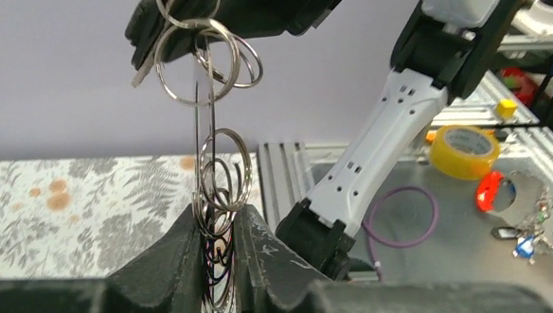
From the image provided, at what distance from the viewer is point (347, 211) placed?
45.6 centimetres

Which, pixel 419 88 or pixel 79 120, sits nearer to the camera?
pixel 419 88

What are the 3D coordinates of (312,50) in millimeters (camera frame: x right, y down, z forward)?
(57, -176, 690)

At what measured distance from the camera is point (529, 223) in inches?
26.61

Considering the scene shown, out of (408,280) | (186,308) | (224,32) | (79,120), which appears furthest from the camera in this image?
(79,120)

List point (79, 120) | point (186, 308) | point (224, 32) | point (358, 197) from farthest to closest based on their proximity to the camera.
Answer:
point (79, 120) → point (358, 197) → point (224, 32) → point (186, 308)

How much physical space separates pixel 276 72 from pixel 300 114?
106 mm

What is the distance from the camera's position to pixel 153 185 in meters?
0.696

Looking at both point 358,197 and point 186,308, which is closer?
point 186,308

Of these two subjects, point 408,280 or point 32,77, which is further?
point 32,77

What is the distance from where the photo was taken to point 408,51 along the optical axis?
0.474m

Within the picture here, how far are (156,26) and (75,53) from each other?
0.611 meters

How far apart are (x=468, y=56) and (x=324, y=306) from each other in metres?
0.475

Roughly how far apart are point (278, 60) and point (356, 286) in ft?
2.233

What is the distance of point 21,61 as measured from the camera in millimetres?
622

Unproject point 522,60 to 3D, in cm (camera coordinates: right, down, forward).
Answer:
(78.4, -30.7, 139.9)

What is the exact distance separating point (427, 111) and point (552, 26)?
0.957 meters

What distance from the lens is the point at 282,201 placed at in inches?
27.23

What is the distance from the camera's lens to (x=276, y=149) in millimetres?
790

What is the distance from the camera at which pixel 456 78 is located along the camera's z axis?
45.8cm

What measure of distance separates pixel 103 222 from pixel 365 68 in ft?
1.682

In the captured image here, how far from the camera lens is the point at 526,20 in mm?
1194

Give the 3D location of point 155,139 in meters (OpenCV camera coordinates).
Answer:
(-0.232, -0.033, 0.760)
